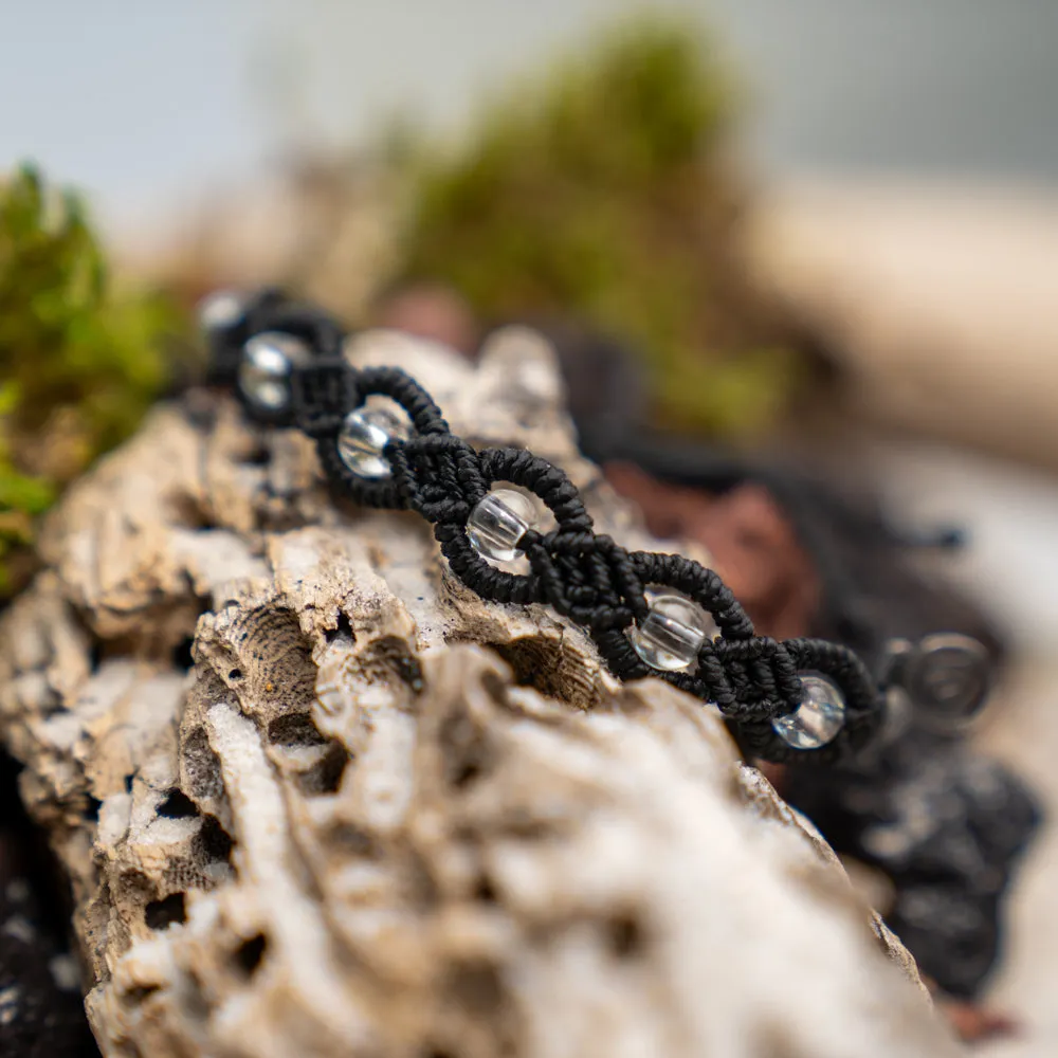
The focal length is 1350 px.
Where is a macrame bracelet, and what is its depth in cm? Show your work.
Pixel: (561, 559)
Opposite edges: (201, 315), (862, 744)
Span in the image = √((862 - 201)² + (744 - 315)²) = 788 px
Real span ≈ 6.3 cm
Distance = focal length · real span / span in the image = 1350 · 6.3 / 788 = 10.8 cm
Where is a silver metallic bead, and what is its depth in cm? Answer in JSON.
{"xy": [946, 678], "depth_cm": 12.6}
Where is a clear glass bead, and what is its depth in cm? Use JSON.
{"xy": [672, 633], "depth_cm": 10.5}
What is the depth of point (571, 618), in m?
0.104
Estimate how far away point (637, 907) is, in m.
0.085
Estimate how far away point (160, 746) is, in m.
0.109
